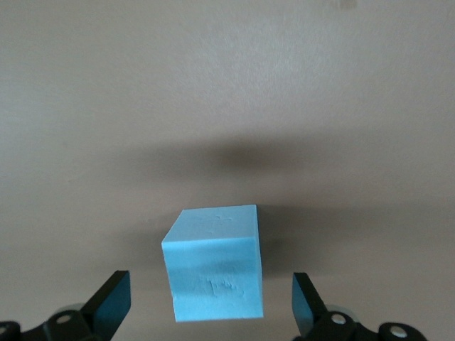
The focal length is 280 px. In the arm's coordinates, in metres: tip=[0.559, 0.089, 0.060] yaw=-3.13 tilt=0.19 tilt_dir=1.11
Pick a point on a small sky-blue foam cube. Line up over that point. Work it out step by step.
Small sky-blue foam cube: at (215, 264)
Spot straight below the gripper: (214, 269)
Gap right in the image ≈ 0.001 m
Gap up in the image ≈ 0.004 m
Image right, in the arm's axes = (cos(yaw), sin(yaw)) = (cos(-3.13), sin(-3.13)) = (-1.000, -0.012)
Image up, in the arm's axes = (-sin(yaw), cos(yaw)) = (0.012, -1.000)
Move = gap right × image right + gap up × image up = 0.001 × (-1.000, -0.012) + 0.004 × (0.012, -1.000) = (-0.001, -0.004) m
Target = tip + move = (0.559, 0.089) + (-0.001, -0.004) = (0.558, 0.085) m
Length of the move = √((-0.001)² + (-0.004)²) = 0.004 m
Lined up already (within 0.02 m)? 0.004 < 0.02, so yes
